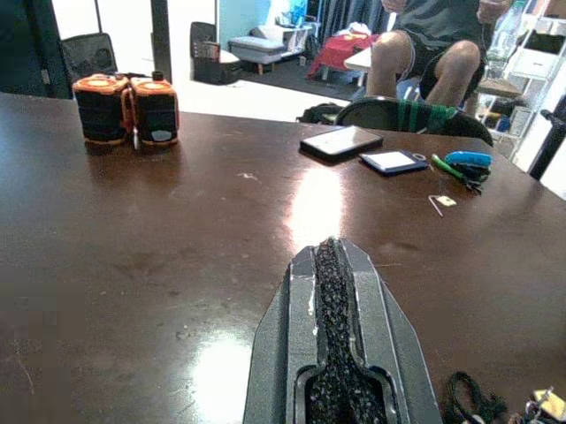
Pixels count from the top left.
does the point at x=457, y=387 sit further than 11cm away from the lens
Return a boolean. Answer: true
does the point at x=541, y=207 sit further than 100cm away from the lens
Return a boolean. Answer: false
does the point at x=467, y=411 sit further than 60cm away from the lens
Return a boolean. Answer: false
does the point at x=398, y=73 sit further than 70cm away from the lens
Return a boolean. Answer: true
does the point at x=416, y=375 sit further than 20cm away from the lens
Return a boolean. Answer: false
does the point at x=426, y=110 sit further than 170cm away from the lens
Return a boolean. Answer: false
